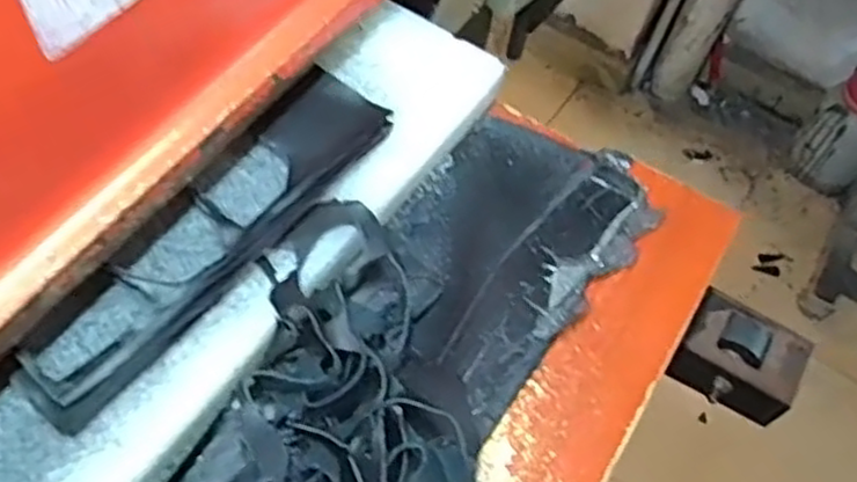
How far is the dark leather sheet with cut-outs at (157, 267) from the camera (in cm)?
52.7
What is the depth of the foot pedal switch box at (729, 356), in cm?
61.1
